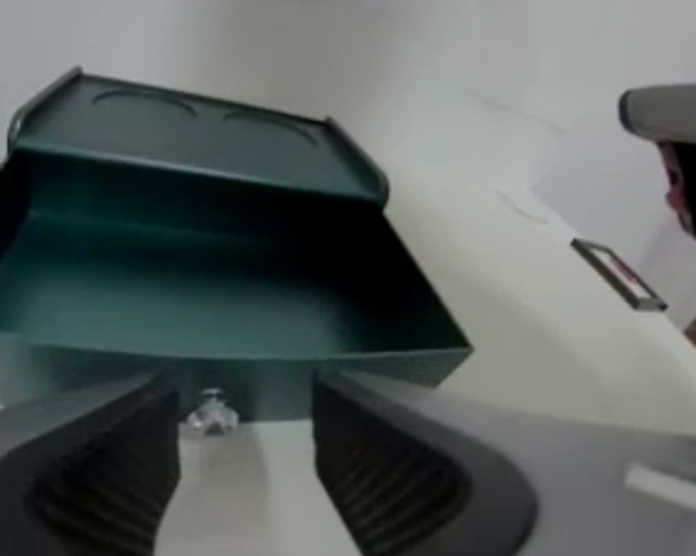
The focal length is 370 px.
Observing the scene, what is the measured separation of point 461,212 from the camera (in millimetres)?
512

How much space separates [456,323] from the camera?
7.57 inches

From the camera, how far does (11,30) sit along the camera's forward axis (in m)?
0.268

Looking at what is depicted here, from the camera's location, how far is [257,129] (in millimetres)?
270

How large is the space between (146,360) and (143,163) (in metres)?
0.112

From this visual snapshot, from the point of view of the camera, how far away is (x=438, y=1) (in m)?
0.445

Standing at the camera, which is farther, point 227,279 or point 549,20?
point 549,20

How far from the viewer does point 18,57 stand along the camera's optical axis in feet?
0.964

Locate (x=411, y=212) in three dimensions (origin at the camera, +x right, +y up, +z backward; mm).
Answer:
(79, 77, -453)

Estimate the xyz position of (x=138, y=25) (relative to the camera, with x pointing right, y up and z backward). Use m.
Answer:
(-0.246, 0.308, -0.335)

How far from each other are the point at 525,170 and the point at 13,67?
892 mm

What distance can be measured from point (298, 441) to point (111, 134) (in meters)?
0.202

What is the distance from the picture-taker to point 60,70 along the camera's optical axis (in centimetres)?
32.9

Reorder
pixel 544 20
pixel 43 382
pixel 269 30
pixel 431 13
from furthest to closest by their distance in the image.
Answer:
pixel 544 20 → pixel 431 13 → pixel 269 30 → pixel 43 382

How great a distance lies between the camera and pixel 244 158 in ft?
0.728

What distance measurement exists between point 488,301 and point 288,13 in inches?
16.12

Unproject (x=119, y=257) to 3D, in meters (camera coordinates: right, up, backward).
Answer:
(-0.133, 0.008, -0.192)

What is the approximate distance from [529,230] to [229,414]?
0.552 metres

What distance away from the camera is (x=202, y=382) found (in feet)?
0.435

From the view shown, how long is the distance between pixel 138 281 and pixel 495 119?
0.634 m

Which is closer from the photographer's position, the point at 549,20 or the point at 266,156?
the point at 266,156

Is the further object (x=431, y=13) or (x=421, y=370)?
(x=431, y=13)

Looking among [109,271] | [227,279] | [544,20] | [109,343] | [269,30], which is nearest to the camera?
[109,343]
